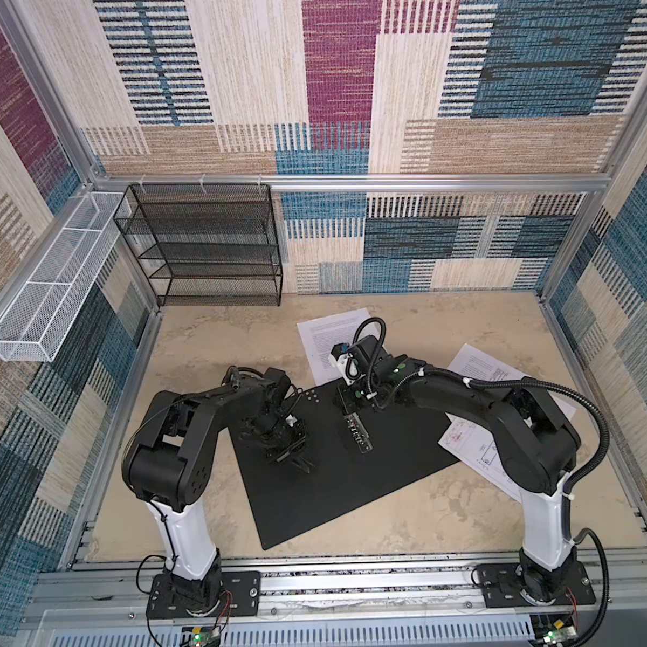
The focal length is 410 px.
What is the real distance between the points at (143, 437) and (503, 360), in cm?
88.9
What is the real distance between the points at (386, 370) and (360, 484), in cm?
27.9
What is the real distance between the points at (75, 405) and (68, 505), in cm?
21.0
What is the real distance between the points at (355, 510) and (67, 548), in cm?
60.5
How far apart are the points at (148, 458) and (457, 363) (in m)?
0.794
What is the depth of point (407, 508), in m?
0.851
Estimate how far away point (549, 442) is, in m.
0.532
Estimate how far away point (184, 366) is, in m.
1.084
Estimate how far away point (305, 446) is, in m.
0.830
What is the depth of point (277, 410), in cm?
78.2
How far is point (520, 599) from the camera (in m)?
0.737
